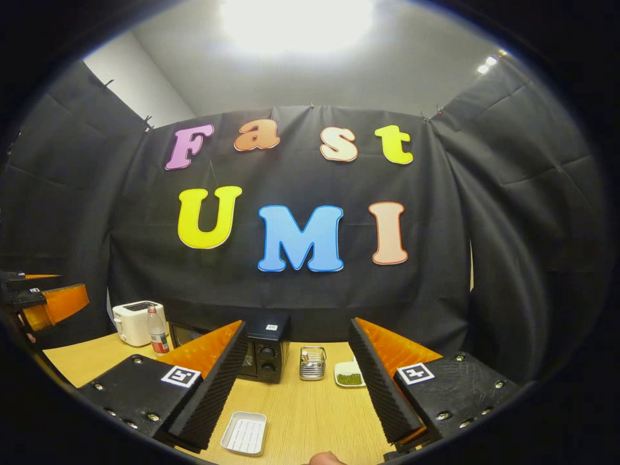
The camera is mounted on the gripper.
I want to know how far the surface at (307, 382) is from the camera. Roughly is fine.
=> about 17 in
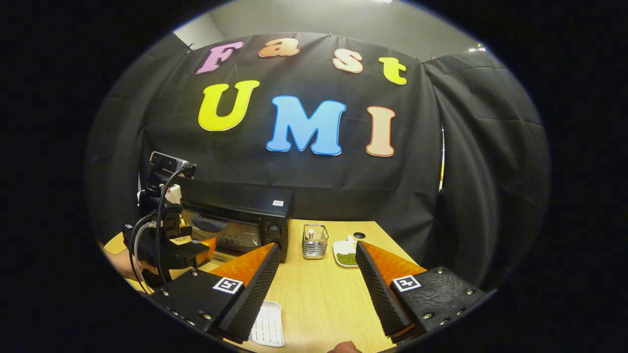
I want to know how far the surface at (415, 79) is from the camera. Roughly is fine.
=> about 26 in
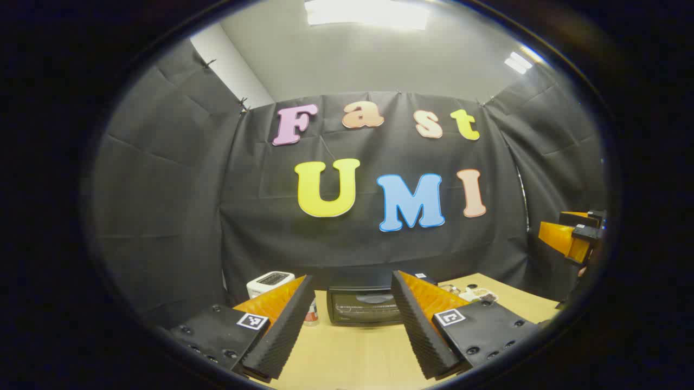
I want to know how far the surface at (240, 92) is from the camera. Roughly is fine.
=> about 49 in
